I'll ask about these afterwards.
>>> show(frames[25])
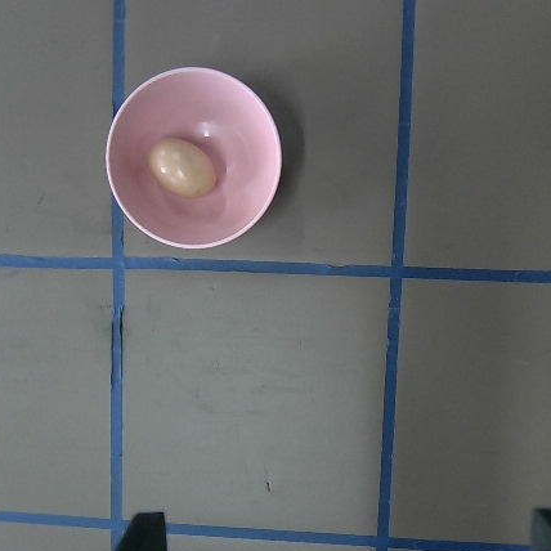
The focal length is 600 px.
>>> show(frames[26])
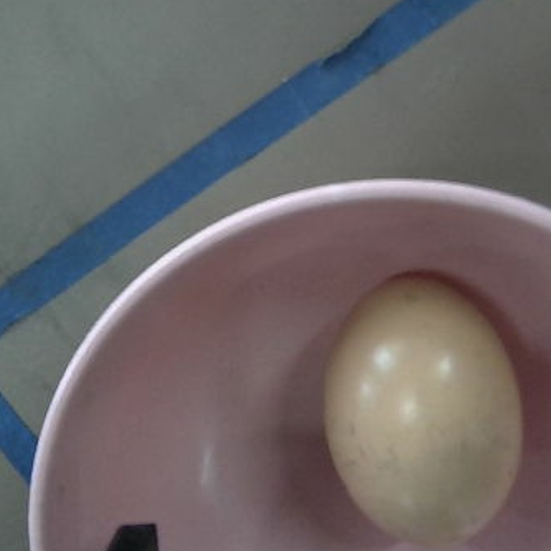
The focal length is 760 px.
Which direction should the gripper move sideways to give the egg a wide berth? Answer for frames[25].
right
